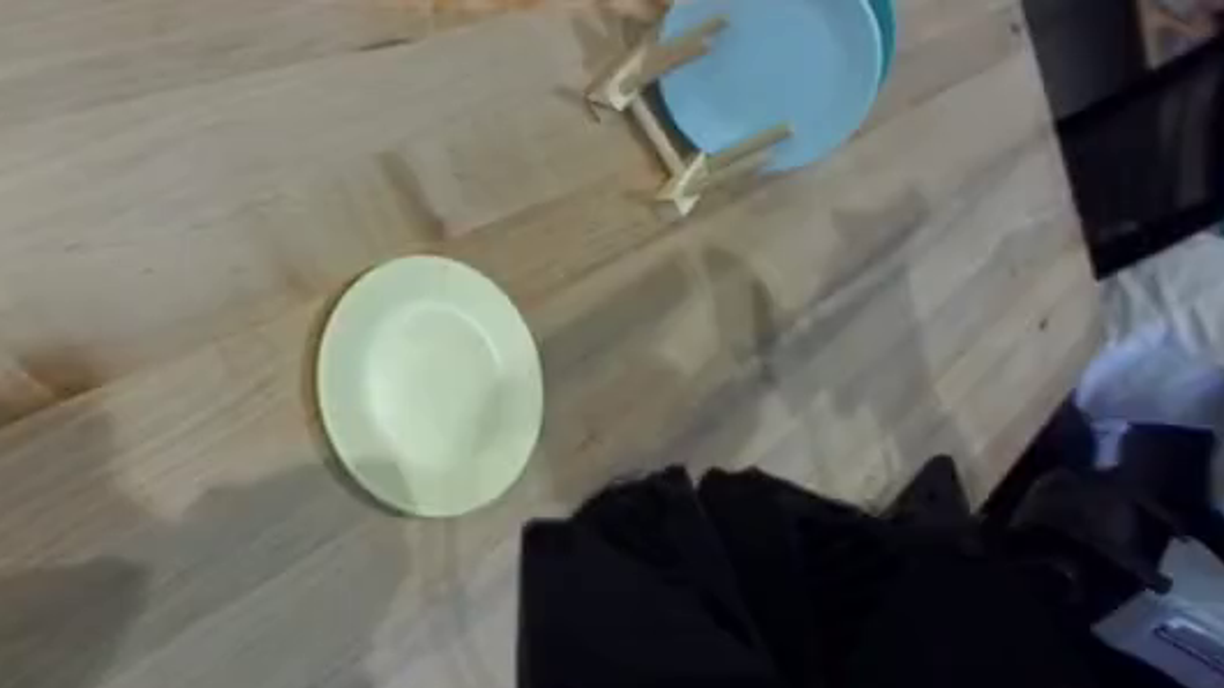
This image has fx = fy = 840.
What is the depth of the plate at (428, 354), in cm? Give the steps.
Physical size ≈ 11.5 cm
Opposite edges: (429, 257), (429, 516)
Size in pixels = 516 - 257 = 259 px
Depth = focal length * physical size / size in pixels = 840 * 11.5 / 259 = 37.3 cm
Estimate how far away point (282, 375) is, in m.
0.335
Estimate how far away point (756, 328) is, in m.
0.521
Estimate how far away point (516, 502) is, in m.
0.399
